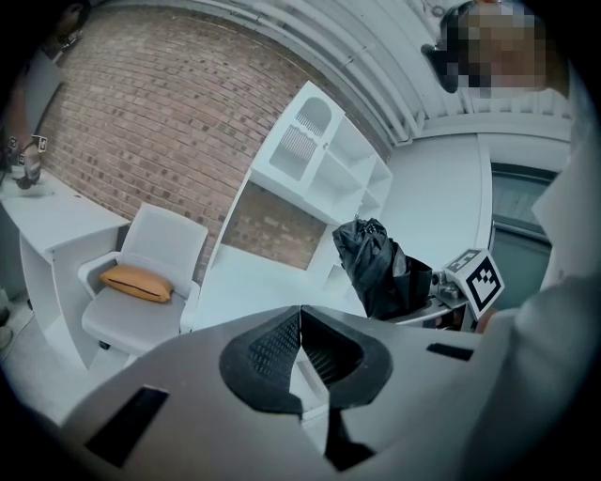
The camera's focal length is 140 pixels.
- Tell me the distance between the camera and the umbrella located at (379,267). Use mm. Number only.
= 163
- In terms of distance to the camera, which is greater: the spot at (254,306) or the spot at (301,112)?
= spot at (301,112)
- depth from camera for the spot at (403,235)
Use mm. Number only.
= 1107
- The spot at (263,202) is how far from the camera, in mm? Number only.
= 929
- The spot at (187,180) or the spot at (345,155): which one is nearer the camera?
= spot at (187,180)
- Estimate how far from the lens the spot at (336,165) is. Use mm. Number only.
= 821
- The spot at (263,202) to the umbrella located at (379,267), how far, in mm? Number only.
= 885
